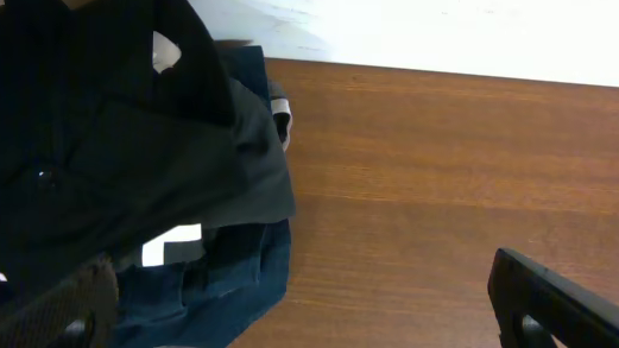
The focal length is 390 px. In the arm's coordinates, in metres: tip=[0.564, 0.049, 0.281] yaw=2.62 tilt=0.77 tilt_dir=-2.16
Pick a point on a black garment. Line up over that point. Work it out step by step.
Black garment: at (87, 156)
Spot straight below the gripper: (286, 263)
Error right in the picture ~ -0.136 m
Error up in the picture ~ 0.067 m
Picture right, in the arm's axes = (cos(yaw), sin(yaw)) = (cos(2.62), sin(2.62)) = (-0.867, 0.498)
Picture up, in the arm's axes = (-sin(yaw), cos(yaw)) = (-0.498, -0.867)
Move = error right * picture right + error up * picture up = -0.136 * (-0.867, 0.498) + 0.067 * (-0.498, -0.867) = (0.085, -0.126) m
Target = tip + move = (0.564, 0.049) + (0.085, -0.126) = (0.649, -0.077) m
Length of the move = sqrt(0.085**2 + (-0.126)**2) = 0.152 m
Lined up to begin with (within 0.02 m)? 0.152 >= 0.02, so no
